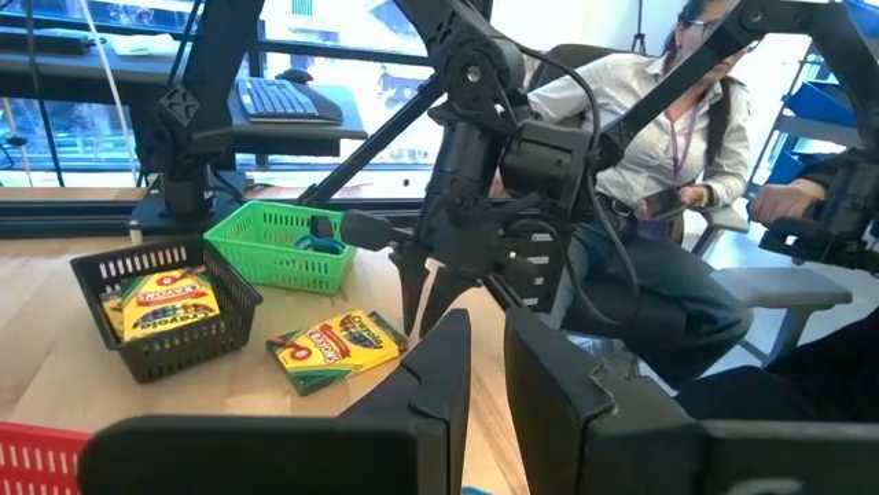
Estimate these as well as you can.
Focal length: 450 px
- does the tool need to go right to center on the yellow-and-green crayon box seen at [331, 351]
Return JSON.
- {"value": false}
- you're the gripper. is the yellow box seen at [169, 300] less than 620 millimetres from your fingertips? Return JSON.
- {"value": true}
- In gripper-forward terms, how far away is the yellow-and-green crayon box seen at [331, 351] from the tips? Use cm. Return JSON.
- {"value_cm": 24}
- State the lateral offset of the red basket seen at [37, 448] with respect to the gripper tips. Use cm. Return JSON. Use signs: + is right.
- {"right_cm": -24}
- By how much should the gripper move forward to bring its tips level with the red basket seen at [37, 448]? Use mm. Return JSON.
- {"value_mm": 96}
